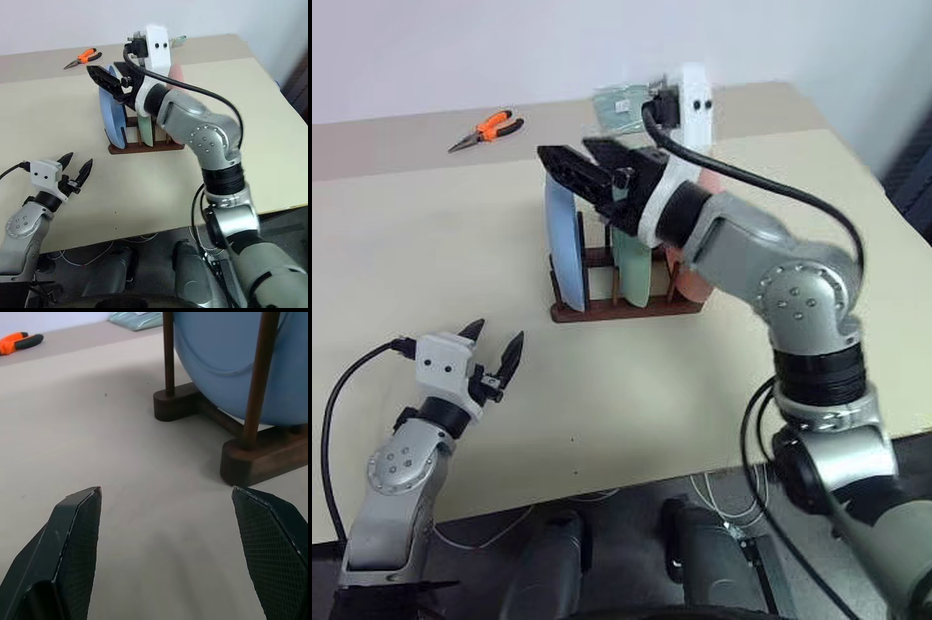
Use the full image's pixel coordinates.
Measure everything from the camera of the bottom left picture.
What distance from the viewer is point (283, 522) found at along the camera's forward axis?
0.237 ft

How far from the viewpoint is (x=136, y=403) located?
265mm

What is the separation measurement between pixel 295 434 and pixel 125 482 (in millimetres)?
110

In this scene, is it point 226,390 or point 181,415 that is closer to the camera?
point 226,390

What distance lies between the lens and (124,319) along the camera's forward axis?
578mm

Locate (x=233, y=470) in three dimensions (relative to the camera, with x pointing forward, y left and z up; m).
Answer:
(0.166, -0.047, -0.003)

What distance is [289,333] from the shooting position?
12.7 cm

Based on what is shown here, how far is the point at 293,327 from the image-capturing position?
0.125 meters

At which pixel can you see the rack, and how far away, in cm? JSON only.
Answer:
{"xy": [284, 446], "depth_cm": 17.0}

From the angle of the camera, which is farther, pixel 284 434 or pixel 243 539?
pixel 284 434

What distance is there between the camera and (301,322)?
12.2 cm

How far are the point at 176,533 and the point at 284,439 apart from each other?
0.301 ft

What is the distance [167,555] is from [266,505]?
61 mm

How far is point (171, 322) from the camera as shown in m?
0.210

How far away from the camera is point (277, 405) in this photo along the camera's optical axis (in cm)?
15.2

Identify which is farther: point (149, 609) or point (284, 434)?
point (284, 434)

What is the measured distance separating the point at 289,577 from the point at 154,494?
10.0cm

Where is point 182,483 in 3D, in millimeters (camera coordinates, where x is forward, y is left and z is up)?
(168, -17, -11)
